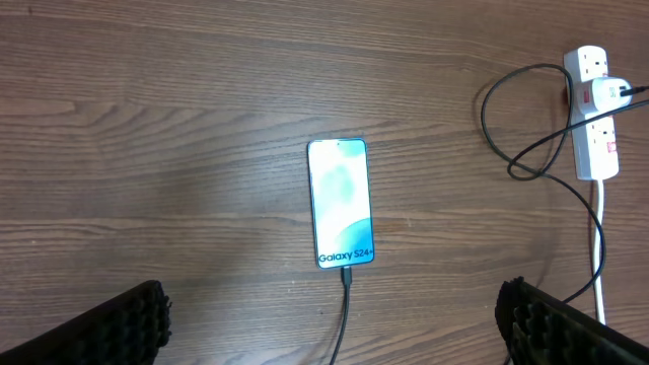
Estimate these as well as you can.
Query: is the camera less than 590 mm away from the surface at (x=458, y=246)
Result: yes
Query: What depth would a depth sensor at the camera report for the surface at (x=240, y=272) (millimetres)?
Result: 385 mm
Query: Who's farther from the camera here, the surface at (x=446, y=124) or the surface at (x=65, y=292)?
Result: the surface at (x=446, y=124)
Query: Can you tell how far the surface at (x=285, y=189) is from the camera (millimetres)?
Result: 401 mm
